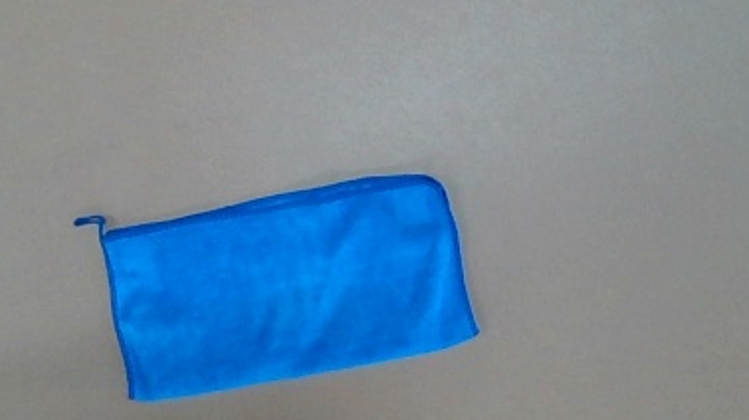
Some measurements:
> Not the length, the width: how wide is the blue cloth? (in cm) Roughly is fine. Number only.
15
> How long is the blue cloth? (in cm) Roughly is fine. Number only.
29
